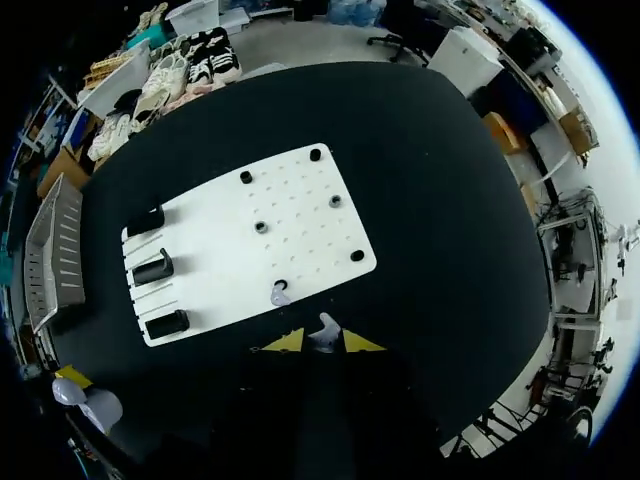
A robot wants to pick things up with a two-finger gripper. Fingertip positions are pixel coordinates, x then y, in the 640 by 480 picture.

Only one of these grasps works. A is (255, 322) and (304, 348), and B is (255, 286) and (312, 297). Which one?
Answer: B

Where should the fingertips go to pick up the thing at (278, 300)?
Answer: [[262, 310], [301, 281]]

